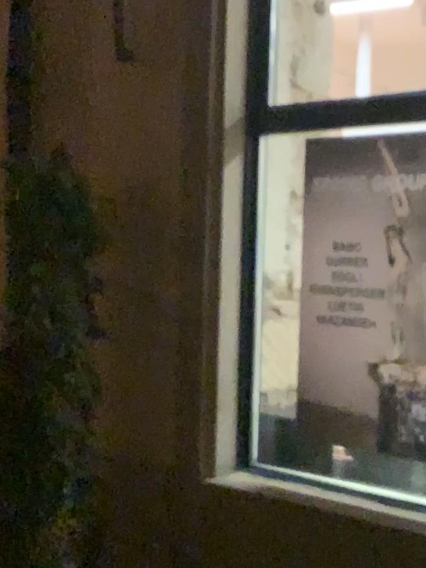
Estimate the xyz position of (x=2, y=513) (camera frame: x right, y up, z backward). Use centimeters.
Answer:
(-78, -85, -398)

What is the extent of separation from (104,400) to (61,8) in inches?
68.2

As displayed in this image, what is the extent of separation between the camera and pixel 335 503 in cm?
354

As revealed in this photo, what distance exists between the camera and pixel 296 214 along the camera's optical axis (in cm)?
435

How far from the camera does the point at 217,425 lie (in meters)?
4.03

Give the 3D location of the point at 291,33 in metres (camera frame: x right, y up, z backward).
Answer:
(0.33, 1.04, -4.39)

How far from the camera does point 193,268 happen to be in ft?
13.3

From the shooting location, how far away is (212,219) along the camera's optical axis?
3.99 m

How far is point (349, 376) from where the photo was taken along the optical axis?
3.80 metres

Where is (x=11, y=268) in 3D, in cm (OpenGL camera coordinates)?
(-78, 6, -415)

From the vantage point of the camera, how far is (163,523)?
4.16 metres

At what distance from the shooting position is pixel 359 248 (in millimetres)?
3748

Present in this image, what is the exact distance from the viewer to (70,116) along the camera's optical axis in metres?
4.59
